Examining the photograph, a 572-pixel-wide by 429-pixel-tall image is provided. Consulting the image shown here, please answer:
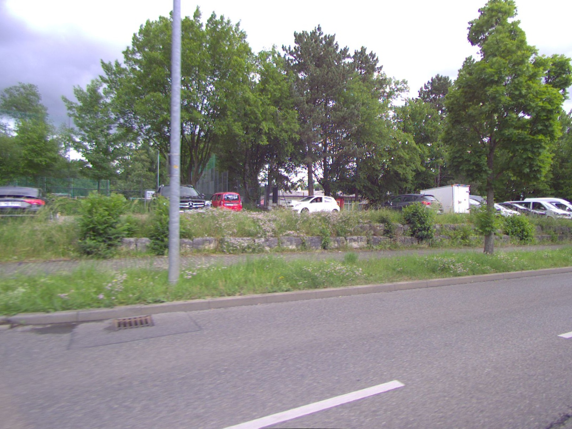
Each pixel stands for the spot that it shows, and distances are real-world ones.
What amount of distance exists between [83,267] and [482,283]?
27.9 feet

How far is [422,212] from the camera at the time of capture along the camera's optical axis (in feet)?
49.8

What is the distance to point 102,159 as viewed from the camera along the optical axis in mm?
25134

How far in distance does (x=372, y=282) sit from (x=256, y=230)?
553 centimetres

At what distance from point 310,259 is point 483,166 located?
6145mm

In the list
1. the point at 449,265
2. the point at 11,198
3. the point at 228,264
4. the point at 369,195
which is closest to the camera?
the point at 228,264

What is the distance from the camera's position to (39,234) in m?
9.32

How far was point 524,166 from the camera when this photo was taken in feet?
32.7

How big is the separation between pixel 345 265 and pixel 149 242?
5521 millimetres

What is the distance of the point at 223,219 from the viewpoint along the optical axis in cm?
1167

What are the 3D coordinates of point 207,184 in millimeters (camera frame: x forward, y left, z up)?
(60166, 13057, 4878)

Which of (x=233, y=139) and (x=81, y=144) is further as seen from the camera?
(x=233, y=139)

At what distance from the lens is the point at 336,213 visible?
13592mm

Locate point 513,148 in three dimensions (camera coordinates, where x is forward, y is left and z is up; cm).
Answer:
(1005, -674, 188)

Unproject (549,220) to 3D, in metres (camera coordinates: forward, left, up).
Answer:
(21.44, -16.75, -0.38)

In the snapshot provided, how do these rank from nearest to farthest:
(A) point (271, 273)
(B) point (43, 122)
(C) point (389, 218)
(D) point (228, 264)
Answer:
(A) point (271, 273), (D) point (228, 264), (C) point (389, 218), (B) point (43, 122)

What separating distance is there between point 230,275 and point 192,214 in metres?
5.59

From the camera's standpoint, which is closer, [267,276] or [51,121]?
[267,276]

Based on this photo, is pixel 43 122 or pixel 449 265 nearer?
pixel 449 265

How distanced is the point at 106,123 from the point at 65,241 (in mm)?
19516

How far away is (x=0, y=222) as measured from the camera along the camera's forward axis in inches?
363

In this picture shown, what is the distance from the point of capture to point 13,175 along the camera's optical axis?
23.4 meters

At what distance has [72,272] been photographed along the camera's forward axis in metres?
6.63
